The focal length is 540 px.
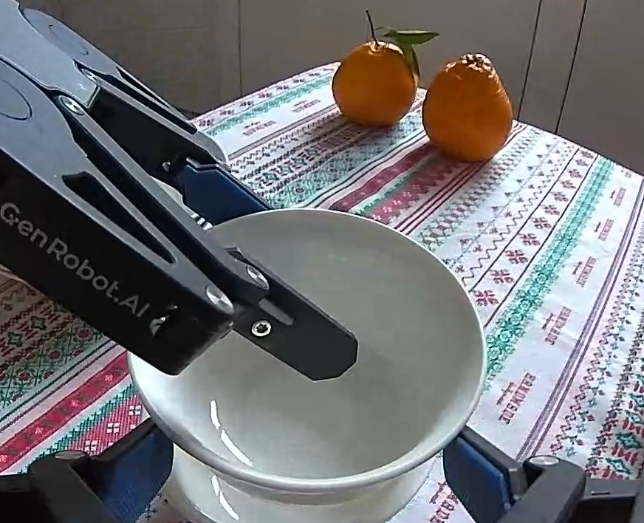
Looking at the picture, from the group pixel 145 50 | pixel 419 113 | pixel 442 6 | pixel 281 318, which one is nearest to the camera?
pixel 281 318

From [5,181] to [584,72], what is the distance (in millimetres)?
1089

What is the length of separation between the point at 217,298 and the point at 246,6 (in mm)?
1370

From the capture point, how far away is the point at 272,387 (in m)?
0.175

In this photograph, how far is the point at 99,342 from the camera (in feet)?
0.946

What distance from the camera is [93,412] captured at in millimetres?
252

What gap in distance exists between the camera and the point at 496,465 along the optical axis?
0.363 feet

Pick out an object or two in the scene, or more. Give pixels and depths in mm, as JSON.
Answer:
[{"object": "white bowl", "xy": [396, 349], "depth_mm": 175}]

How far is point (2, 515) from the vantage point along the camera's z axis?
78 mm

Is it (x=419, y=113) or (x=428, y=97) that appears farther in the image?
(x=419, y=113)

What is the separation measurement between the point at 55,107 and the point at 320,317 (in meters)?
0.084

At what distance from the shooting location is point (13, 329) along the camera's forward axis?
0.953ft

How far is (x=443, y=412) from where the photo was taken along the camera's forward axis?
0.147 m

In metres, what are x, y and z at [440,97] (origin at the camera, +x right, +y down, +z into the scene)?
(0.101, -0.140, 0.448)

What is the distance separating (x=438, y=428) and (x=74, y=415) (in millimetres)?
194

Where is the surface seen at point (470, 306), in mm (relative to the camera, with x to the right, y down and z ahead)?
(44, 13, 160)

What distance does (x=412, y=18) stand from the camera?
3.570 ft

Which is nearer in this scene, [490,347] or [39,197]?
[39,197]
